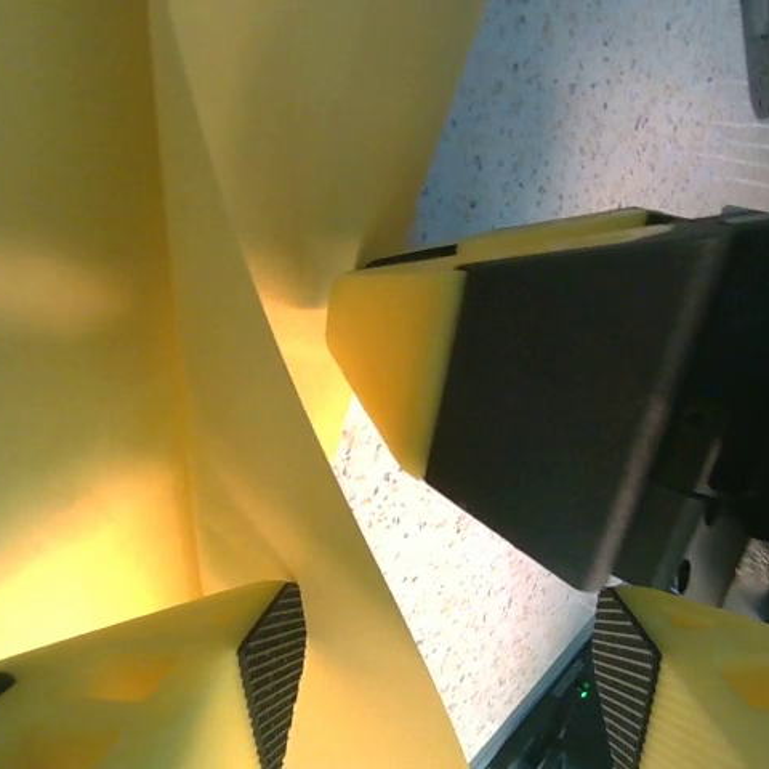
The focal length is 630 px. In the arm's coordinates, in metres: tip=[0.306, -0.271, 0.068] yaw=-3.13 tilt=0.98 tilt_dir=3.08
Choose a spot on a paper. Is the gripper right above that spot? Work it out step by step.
Paper: pixel (72, 321)
Where the gripper would land: (258, 504)
Error right in the picture ≈ -0.015 m
Error up in the picture ≈ 0.038 m
Picture right, in the arm's axes = (cos(yaw), sin(yaw)) = (cos(-3.13), sin(-3.13)) = (-1.000, -0.012)
Picture up, in the arm's axes = (-sin(yaw), cos(yaw)) = (0.012, -1.000)
Move = error right * picture right + error up * picture up = -0.015 * (-1.000, -0.012) + 0.038 * (0.012, -1.000) = (0.015, -0.038) m
Target = tip + move = (0.306, -0.271) + (0.015, -0.038) = (0.321, -0.309) m
Length of the move = sqrt(0.015^2 + (-0.038)^2) = 0.041 m
Lined up (within 0.02 m)? 0.041 >= 0.02, so no
